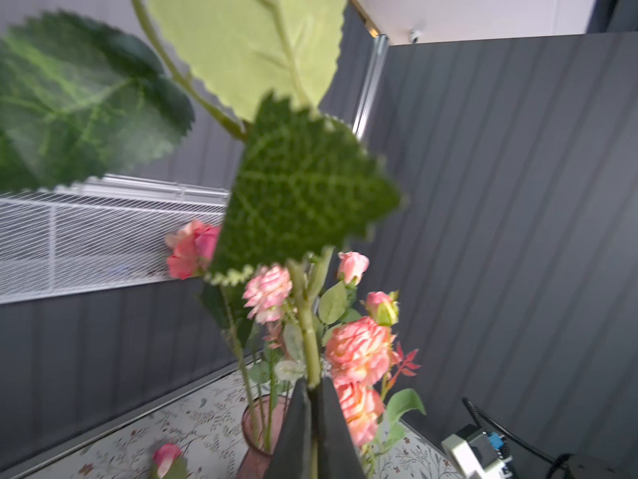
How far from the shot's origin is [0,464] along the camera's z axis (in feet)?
1.413

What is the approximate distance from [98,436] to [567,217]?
103.3cm

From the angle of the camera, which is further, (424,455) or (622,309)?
(424,455)

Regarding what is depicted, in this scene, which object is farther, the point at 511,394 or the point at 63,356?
the point at 511,394

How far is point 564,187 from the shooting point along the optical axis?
22.74 inches

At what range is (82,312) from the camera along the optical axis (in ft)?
1.475

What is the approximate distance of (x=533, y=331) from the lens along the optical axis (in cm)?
61.8

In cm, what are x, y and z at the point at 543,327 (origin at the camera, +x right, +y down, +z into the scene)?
(49.8, 18.2, 60.7)

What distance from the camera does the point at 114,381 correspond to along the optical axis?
0.533 meters

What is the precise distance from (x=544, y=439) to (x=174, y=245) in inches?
33.61

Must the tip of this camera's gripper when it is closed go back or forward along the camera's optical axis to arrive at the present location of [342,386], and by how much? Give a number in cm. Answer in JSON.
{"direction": "forward", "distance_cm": 16.3}

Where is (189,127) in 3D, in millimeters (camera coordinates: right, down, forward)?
(-36, -29, 74)

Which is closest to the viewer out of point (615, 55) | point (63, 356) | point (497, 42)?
point (63, 356)

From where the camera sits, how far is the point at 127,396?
568mm

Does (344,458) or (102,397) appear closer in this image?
(344,458)

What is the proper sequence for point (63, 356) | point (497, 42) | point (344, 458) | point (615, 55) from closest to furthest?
1. point (344, 458)
2. point (63, 356)
3. point (615, 55)
4. point (497, 42)

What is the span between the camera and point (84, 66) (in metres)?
0.059

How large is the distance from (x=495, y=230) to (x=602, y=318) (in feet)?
0.805

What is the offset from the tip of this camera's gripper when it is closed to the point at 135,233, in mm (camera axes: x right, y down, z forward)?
(-276, -59, 306)

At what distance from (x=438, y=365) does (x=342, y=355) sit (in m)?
0.611

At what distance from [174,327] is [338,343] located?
0.490 metres

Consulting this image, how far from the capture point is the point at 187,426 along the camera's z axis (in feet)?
1.867

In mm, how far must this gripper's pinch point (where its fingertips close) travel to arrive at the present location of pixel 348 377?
180

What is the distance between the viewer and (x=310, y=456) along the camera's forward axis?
0.225 feet

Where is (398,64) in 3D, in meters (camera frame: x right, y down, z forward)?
(0.226, -0.469, 0.773)

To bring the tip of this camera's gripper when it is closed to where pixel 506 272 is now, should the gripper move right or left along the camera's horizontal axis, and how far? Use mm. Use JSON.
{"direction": "right", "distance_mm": 445}

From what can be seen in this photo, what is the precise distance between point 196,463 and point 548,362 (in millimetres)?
764
